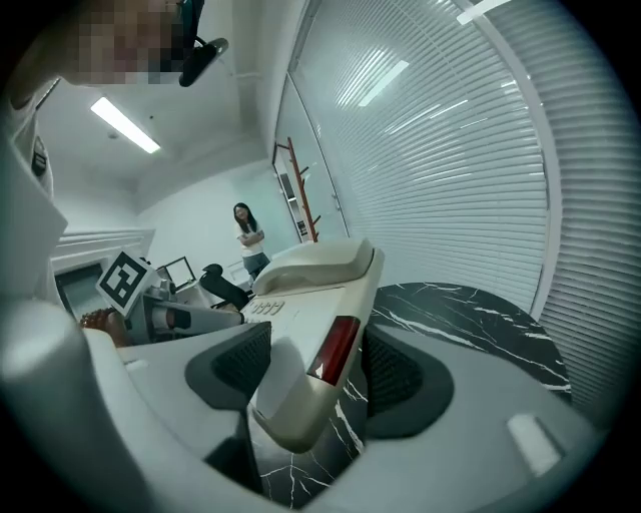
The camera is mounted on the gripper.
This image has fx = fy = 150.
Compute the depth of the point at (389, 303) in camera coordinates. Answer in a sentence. Relative to the camera, the point at (389, 303) sits at a depth of 0.57 m.
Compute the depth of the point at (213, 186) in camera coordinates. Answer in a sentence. Relative to the camera, the point at (213, 186) sits at a depth of 2.62 m.
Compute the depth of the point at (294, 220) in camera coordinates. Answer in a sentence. Relative to the camera, the point at (294, 220) sits at a depth of 3.27 m.
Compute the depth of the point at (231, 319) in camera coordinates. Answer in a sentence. Relative to the camera, the point at (231, 319) sits at a depth of 0.15 m.
